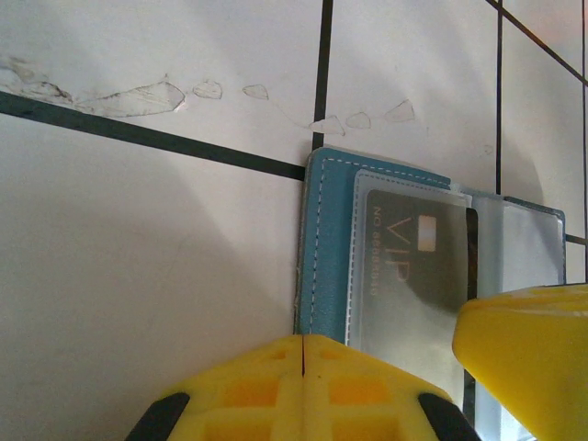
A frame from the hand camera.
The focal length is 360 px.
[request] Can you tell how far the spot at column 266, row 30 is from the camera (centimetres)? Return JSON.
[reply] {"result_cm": 9.6}
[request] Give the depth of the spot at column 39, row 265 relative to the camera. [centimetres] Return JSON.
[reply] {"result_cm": 6.6}
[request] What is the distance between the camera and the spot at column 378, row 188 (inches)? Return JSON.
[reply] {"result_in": 4.1}
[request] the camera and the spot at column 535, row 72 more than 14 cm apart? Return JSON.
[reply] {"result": true}
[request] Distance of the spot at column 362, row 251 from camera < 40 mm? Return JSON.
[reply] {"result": false}
